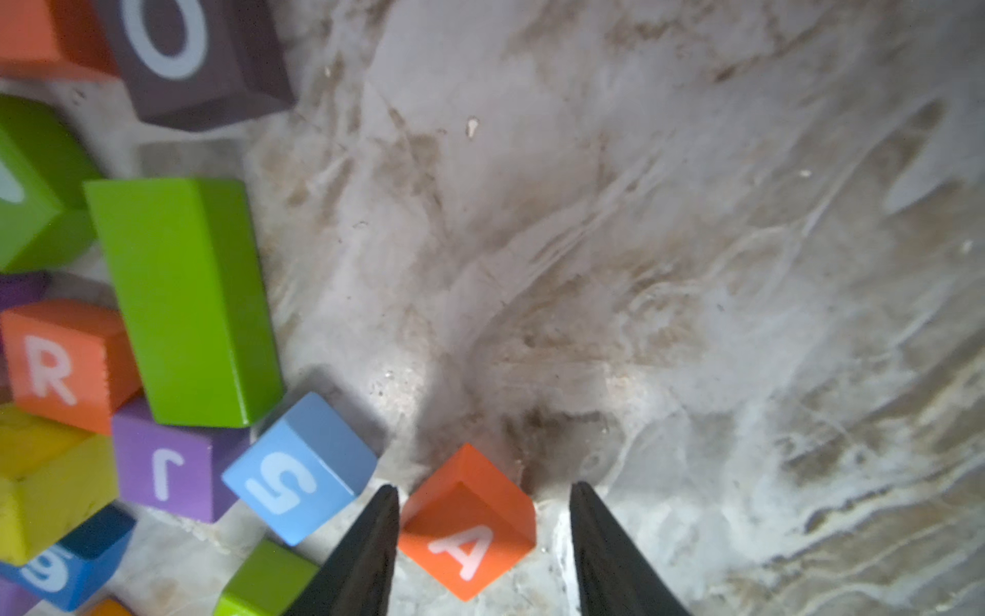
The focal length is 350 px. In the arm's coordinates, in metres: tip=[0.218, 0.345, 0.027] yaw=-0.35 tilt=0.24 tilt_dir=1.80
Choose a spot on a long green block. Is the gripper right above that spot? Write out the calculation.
Long green block: at (187, 299)
Where the gripper would land: (487, 504)
Gap right in the picture ≈ -0.073 m
Gap up in the picture ≈ 0.052 m
Picture right, in the arm's axes = (cos(yaw), sin(yaw)) = (cos(-0.35), sin(-0.35)) = (0.939, -0.343)
Picture up, in the arm's axes = (-sin(yaw), cos(yaw)) = (0.343, 0.939)
Move = gap right × picture right + gap up × picture up = -0.073 × (0.939, -0.343) + 0.052 × (0.343, 0.939) = (-0.051, 0.074) m
Goal = tip + move = (0.218, 0.345) + (-0.051, 0.074) = (0.167, 0.419) m
Distance to move = √((-0.051)² + 0.074²) = 0.090 m
Lined up (within 0.02 m)? 0.090 ≥ 0.02, so no
